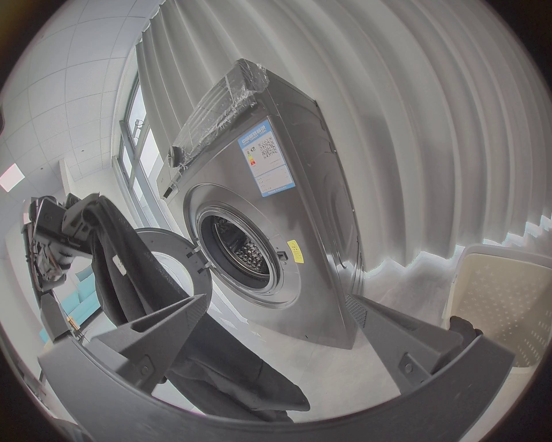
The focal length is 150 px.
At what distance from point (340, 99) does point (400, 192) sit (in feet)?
1.392

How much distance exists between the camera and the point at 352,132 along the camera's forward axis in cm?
48.0

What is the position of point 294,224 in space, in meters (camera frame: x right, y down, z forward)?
(0.032, 0.007, 0.258)

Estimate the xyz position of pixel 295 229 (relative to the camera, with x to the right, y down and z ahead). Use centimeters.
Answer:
(3.5, 1.5, 26.1)

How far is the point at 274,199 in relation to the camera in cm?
25.3

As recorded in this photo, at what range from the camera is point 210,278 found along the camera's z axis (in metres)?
0.560

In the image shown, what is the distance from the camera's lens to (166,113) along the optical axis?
81.8cm

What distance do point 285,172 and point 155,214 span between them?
113.54 inches

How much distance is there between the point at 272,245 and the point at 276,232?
0.137 feet

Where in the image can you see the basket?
[506, 287]

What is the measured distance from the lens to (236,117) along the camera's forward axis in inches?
8.14

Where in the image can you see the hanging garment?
[114, 259]

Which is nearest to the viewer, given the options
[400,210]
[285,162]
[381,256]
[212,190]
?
[285,162]

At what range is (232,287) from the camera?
58.1cm

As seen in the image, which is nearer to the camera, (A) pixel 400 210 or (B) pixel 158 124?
(A) pixel 400 210

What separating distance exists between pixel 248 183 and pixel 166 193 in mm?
419

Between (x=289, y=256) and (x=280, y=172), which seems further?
(x=289, y=256)

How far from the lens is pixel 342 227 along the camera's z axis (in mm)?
371

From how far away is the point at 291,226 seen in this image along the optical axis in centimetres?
26.3
